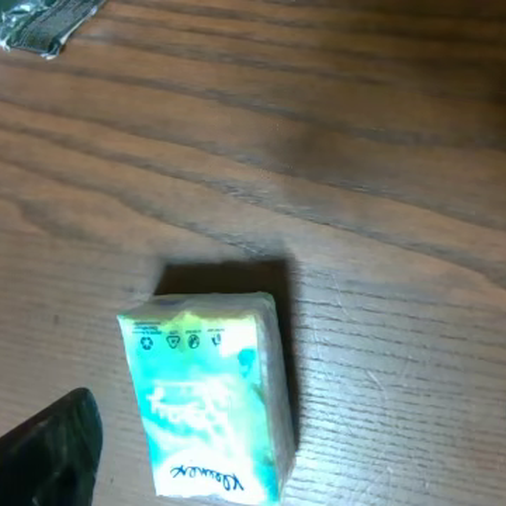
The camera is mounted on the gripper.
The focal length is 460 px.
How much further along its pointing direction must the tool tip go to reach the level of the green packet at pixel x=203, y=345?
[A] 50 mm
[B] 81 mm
A

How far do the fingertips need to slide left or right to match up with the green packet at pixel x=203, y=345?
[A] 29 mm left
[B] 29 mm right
A

